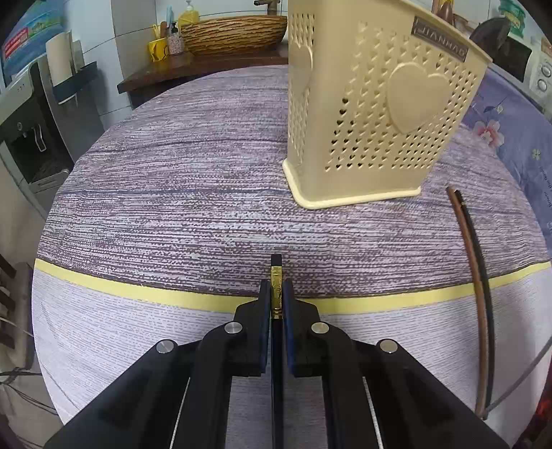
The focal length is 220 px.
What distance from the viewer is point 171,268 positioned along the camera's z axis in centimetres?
13.5

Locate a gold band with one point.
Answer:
[276, 294]

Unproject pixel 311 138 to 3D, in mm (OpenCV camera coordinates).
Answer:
(21, -51, 122)

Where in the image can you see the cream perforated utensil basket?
(377, 109)

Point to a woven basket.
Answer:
(233, 34)

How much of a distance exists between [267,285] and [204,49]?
76.2cm

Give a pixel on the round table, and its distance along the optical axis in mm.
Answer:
(167, 189), 178 mm

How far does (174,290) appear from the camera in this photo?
0.126 m

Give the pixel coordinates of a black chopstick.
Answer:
(490, 312)

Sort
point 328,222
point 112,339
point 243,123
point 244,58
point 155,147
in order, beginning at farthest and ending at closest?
point 244,58 → point 243,123 → point 155,147 → point 328,222 → point 112,339

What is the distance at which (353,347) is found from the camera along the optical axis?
0.063m

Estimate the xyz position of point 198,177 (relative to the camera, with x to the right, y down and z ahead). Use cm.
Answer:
(-6.9, -4.2, 18.5)

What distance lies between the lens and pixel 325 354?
6.3 centimetres

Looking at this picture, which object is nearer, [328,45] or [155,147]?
[328,45]

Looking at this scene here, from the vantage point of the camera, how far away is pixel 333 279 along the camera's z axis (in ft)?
0.441

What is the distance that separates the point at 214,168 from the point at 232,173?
0.019 metres

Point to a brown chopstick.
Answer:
(477, 277)

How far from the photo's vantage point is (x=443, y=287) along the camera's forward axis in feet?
0.426

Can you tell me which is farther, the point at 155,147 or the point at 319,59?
the point at 155,147

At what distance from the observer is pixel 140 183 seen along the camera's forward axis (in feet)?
0.596

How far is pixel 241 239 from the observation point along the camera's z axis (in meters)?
0.151

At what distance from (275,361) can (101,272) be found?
142 millimetres

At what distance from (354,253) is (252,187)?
0.096 metres
